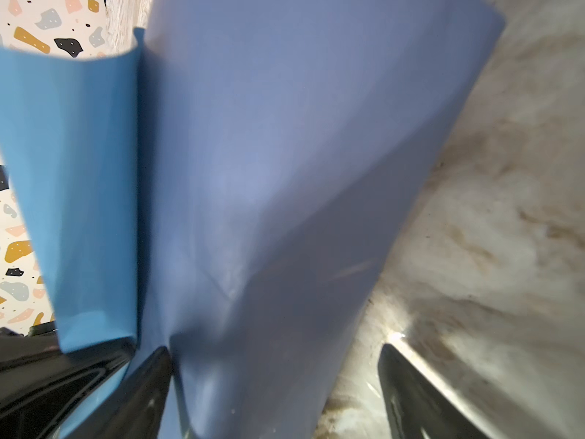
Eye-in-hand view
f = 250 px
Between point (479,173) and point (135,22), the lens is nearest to point (479,173).
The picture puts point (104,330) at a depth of 11 centimetres.
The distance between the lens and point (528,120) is 8 centimetres.
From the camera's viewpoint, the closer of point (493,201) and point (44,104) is point (44,104).
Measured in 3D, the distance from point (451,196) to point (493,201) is 1 centimetre.
